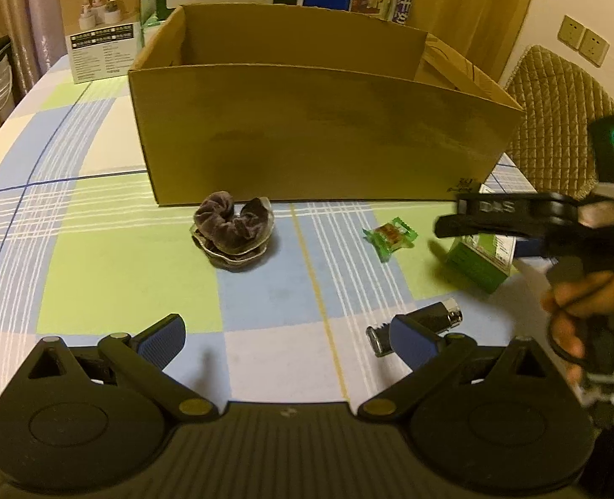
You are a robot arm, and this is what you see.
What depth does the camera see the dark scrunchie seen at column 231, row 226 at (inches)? 8.7 in
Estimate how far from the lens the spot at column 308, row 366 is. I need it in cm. 19.8 cm
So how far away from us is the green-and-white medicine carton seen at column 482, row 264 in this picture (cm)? 24.3 cm
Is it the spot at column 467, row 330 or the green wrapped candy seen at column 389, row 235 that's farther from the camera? the green wrapped candy seen at column 389, row 235
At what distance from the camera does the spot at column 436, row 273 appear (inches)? 10.3 in
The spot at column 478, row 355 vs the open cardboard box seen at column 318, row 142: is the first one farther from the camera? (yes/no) no
